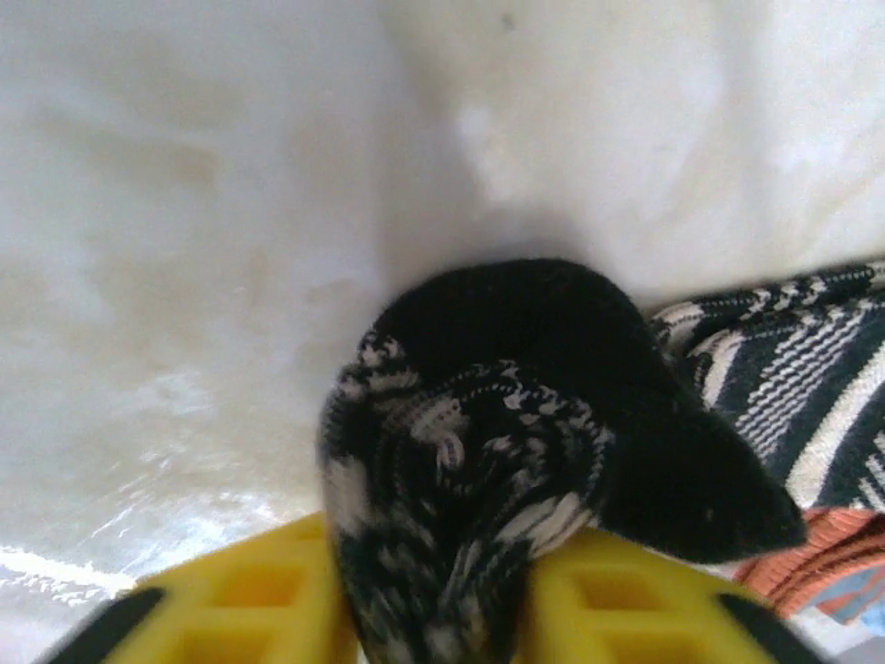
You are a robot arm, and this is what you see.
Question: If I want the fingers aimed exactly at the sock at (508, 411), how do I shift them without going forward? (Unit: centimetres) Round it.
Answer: 1 centimetre right, 3 centimetres up.

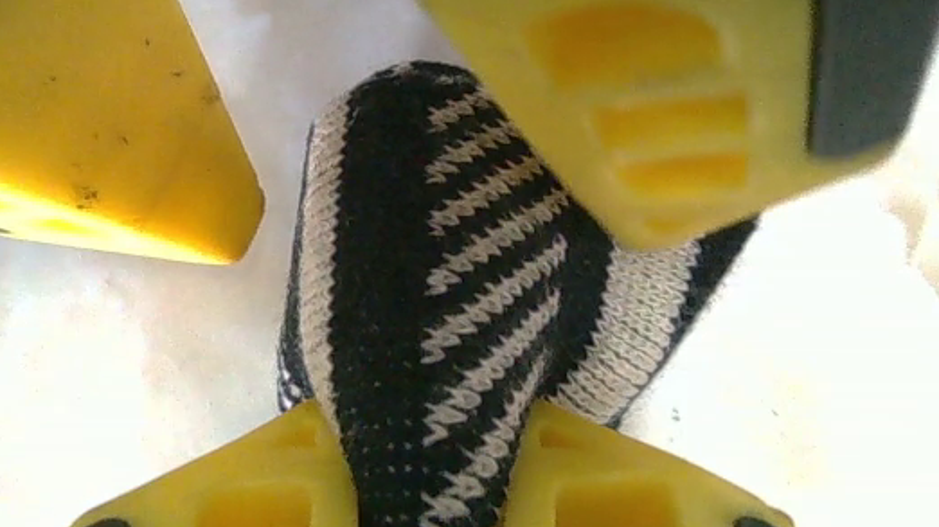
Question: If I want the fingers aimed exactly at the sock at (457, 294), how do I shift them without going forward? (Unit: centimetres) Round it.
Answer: 1 centimetre right, 3 centimetres up.

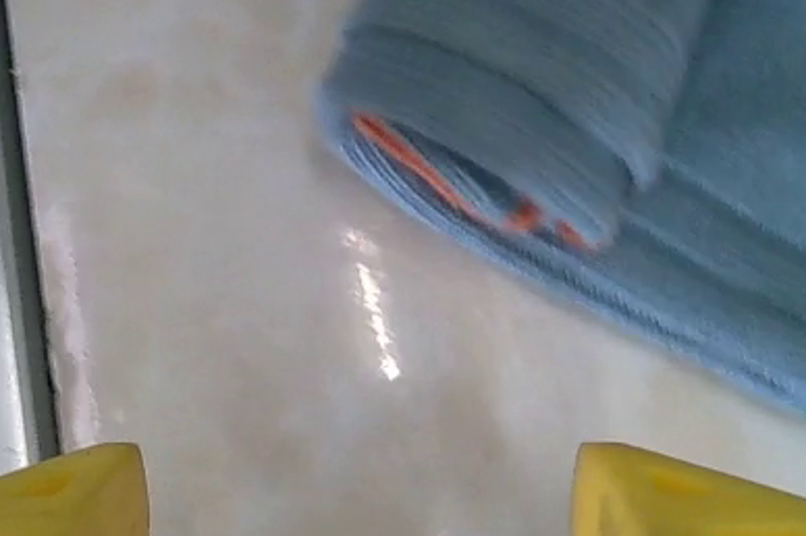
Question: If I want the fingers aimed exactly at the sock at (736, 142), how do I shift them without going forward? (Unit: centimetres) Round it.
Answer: 6 centimetres right, 2 centimetres up.

